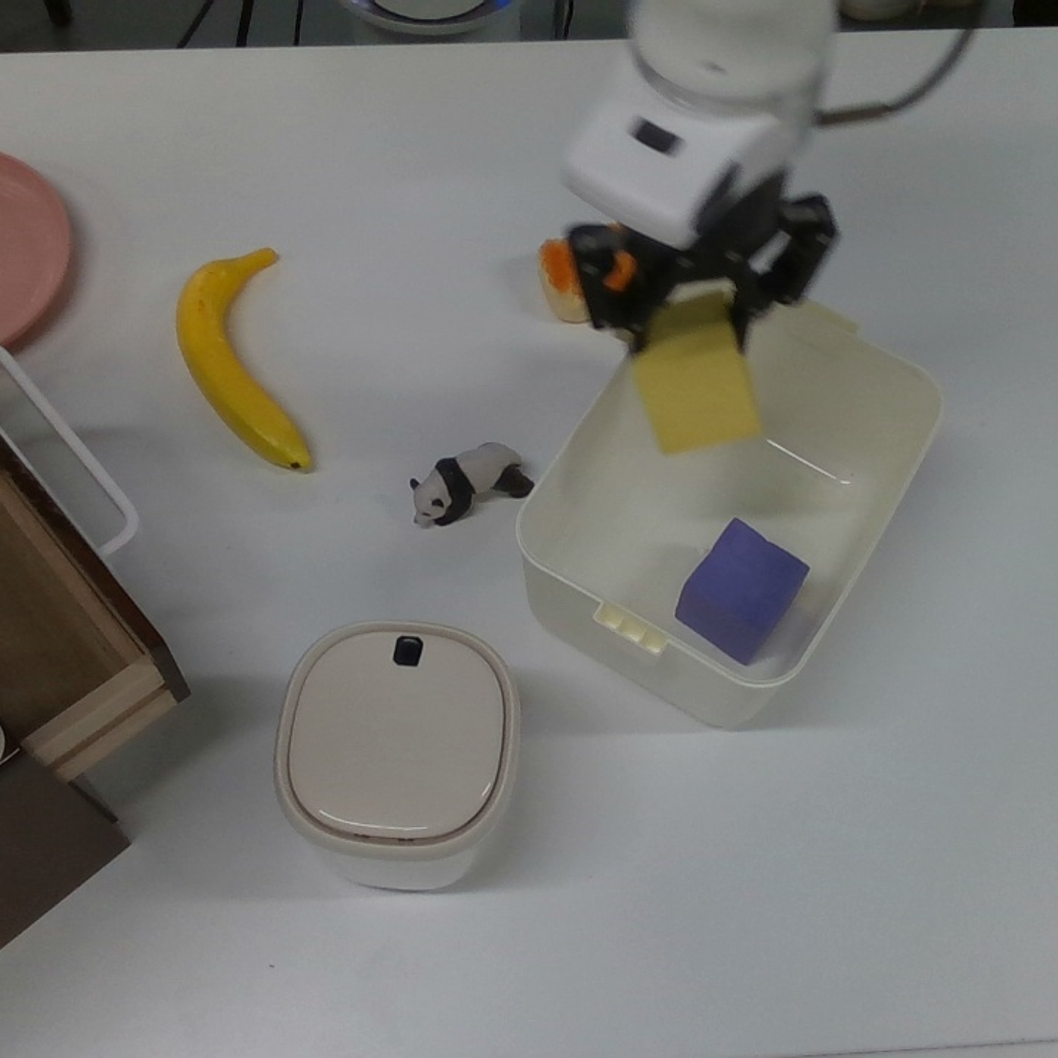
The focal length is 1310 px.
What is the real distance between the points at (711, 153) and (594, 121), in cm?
5.4
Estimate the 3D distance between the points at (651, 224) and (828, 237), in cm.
16.0
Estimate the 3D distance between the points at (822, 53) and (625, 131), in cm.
8.8
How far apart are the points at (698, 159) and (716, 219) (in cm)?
7.2
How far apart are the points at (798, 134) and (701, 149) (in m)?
0.058
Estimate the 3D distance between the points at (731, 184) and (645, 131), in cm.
4.5
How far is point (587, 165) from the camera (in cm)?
56.4
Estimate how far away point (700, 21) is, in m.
0.525
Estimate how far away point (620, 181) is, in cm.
55.7
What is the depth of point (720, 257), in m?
0.686
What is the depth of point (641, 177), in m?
0.555
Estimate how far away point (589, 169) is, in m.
0.563
